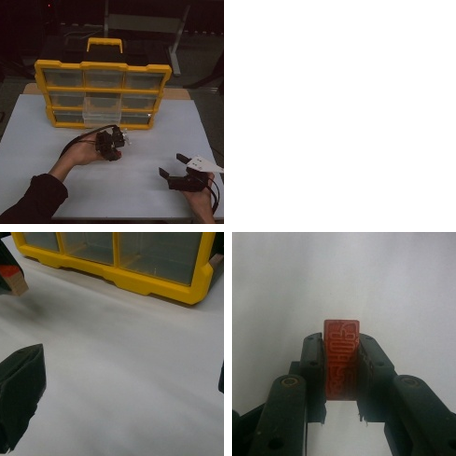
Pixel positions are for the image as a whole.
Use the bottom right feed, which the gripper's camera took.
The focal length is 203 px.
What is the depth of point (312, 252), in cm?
17.2
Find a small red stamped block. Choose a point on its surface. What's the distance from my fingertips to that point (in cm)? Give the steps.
Where the fingertips would meet: pixel (336, 357), depth ≈ 11.4 cm
Small red stamped block: pixel (342, 358), depth ≈ 8.6 cm
Forward = object depth - fingertip depth = 8.6 - 11.4 = -2.8 cm
Right of the fingertips ≈ 0.0 cm
Down from the fingertips ≈ -0.1 cm
Total distance = √(forward² + right² + down²) = √((-2.8)² + 0.0² + (-0.1)²) = 2.8 cm
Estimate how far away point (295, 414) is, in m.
0.06
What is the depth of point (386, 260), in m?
0.17
